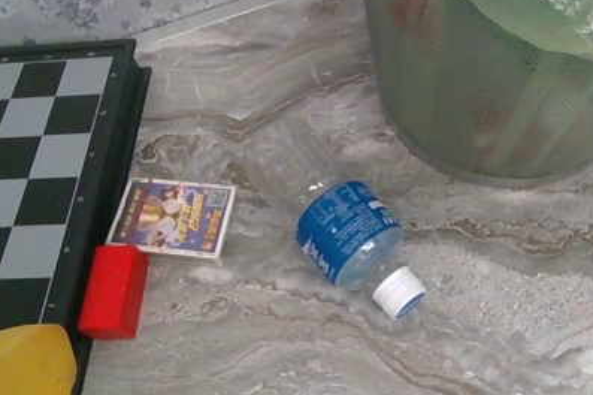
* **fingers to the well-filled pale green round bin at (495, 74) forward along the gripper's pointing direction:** 25.5 centimetres.
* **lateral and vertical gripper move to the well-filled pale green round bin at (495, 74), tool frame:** Right by 7.8 centimetres, down by 4.3 centimetres.
